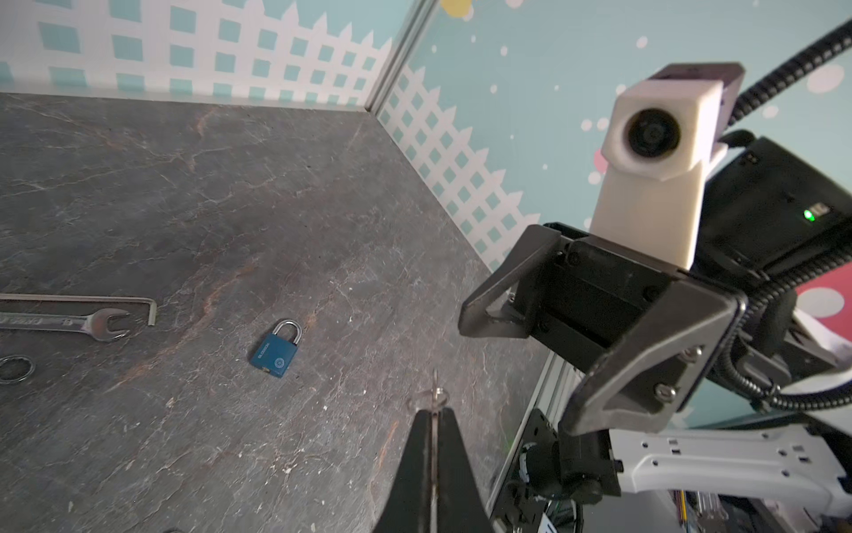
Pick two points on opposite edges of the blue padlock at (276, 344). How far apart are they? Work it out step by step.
Real size ≈ 3.7 cm
Opposite edges: (266, 338), (294, 355)
Size in pixels = √((294 − 266)² + (355 − 338)²) = 33 px
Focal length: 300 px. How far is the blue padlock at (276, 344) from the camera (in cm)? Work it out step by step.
Depth = focal length × real size ÷ size in pixels = 300 × 3.7 ÷ 33 = 33.6 cm
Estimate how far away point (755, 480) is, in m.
0.303
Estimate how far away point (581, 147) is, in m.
0.573
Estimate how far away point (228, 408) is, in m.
0.298
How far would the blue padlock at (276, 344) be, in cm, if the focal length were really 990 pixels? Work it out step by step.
Depth = focal length × real size ÷ size in pixels = 990 × 3.7 ÷ 33 = 111.0 cm
